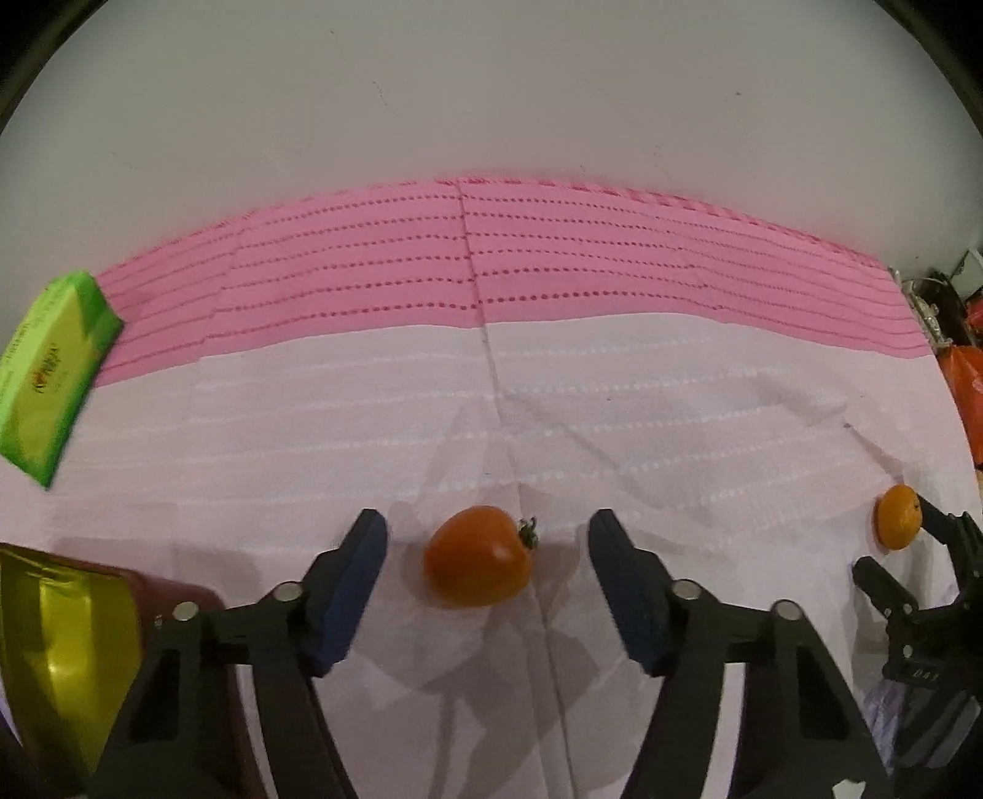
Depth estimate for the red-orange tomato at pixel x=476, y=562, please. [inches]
About 4 in from the camera.

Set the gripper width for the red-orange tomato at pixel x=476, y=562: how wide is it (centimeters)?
3 cm, roughly.

